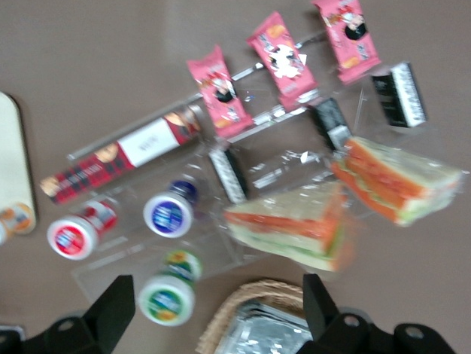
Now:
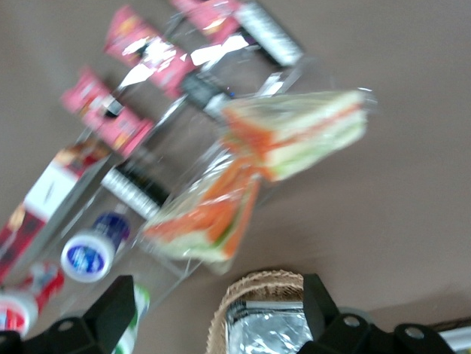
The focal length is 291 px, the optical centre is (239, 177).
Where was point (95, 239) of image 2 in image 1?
[182, 204]
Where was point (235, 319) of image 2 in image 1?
[248, 316]
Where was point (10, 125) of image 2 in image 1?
[116, 65]
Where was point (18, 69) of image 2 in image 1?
[148, 20]
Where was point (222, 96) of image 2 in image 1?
[344, 129]
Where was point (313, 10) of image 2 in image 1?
[423, 80]
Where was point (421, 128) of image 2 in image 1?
[466, 213]
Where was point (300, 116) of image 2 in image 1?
[431, 180]
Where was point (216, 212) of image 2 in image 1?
[328, 229]
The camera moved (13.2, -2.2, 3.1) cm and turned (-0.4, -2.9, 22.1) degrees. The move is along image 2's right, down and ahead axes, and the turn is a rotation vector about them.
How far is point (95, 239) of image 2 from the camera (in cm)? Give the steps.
Match in image 1: (182, 204)
Lens distortion: small
Corrected for the turn = (182, 204) rotated by (0.4, 2.9, -22.1) degrees = (211, 218)
Disparity in x = 211 − 95 = 116 px
Pixels from centre = 211 − 239 = -28 px
Depth = (focal length × move right − pixels from centre × move ahead) / disparity = (291 × 13.2 − (-28) × 3.1) / 116 = (3841.2 − (-86.8)) / 116 = 3928 / 116 = 33.9 cm
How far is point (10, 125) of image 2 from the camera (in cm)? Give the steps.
Match in image 1: (116, 65)
Lens distortion: small
Corrected for the turn = (116, 65) rotated by (0.4, 2.9, -22.1) degrees = (100, 116)
Disparity in x = 100 − 10 = 90 px
Pixels from centre = 100 − 239 = -139 px
Depth = (focal length × move right − pixels from centre × move ahead) / disparity = (291 × 13.2 − (-139) × 3.1) / 90 = (3841.2 − (-430.9)) / 90 = 4272.1 / 90 = 47.5 cm
